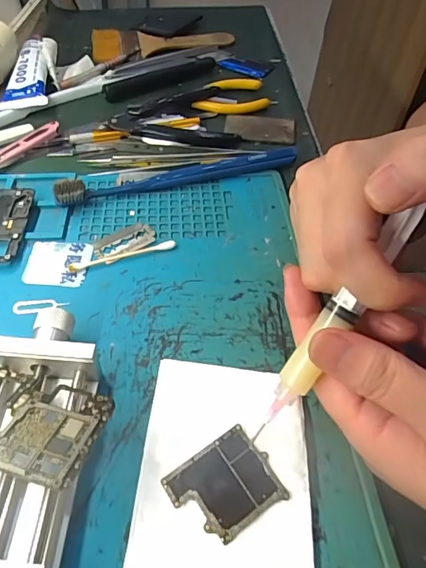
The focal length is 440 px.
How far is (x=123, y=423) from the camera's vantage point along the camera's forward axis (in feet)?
0.736

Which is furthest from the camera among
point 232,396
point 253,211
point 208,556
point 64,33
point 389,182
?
point 64,33

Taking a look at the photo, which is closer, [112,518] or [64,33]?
[112,518]

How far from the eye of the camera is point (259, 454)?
0.709 ft

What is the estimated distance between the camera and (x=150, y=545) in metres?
0.193

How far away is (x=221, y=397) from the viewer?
0.231m

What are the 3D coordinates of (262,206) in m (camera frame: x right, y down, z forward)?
(0.035, -0.057, 0.318)

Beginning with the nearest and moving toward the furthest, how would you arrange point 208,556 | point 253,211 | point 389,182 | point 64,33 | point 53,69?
point 389,182 → point 208,556 → point 253,211 → point 53,69 → point 64,33

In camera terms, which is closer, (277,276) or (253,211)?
(277,276)

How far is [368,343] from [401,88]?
762 mm

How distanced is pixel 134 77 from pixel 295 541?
0.380 metres

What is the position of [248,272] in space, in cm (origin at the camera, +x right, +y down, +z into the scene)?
(2.1, -0.9, 28.2)

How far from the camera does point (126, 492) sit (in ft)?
0.677

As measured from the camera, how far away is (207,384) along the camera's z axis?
9.24 inches

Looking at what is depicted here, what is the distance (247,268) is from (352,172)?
110 millimetres

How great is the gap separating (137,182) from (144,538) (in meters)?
0.223

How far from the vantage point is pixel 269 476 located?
21.1cm

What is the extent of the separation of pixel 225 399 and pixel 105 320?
0.081 metres

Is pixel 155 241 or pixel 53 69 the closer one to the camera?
pixel 155 241

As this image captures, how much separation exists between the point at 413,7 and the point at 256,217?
66.5 cm

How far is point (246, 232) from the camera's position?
30.3cm

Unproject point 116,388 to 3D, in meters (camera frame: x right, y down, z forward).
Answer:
(-0.050, 0.052, 0.234)

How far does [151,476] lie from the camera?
20.7 cm
